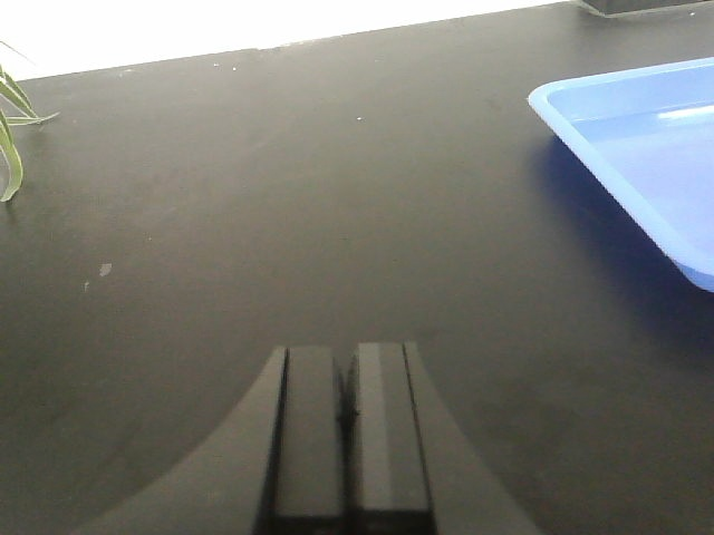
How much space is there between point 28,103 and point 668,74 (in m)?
0.675

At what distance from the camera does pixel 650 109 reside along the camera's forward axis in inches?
18.02

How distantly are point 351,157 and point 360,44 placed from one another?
318mm

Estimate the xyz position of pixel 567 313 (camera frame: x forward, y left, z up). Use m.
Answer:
(0.292, -0.117, -0.037)

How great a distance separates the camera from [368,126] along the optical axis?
1.695 feet

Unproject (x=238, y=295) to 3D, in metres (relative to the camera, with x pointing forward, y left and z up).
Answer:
(0.341, 0.066, -0.033)

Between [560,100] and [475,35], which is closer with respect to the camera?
[560,100]

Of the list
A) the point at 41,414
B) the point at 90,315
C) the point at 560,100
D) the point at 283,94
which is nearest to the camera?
the point at 41,414

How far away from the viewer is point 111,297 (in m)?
0.356

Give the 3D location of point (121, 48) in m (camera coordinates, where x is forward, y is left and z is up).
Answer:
(0.770, 0.311, 0.271)

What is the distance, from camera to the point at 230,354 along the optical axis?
0.988 feet

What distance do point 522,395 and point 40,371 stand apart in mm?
258

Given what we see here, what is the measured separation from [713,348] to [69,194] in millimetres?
479

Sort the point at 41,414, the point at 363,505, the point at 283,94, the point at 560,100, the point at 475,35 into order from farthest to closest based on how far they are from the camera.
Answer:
the point at 475,35 > the point at 283,94 > the point at 560,100 > the point at 41,414 > the point at 363,505

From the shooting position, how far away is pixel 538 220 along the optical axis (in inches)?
14.18

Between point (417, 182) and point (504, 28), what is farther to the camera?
point (504, 28)

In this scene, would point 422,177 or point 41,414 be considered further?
point 422,177

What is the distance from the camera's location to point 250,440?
8.2cm

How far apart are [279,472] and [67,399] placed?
25.5 centimetres

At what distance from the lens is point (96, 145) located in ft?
1.854

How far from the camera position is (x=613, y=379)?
25.5cm

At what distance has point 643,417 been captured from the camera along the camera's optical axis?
23.8 cm

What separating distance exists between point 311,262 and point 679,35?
20.31 inches
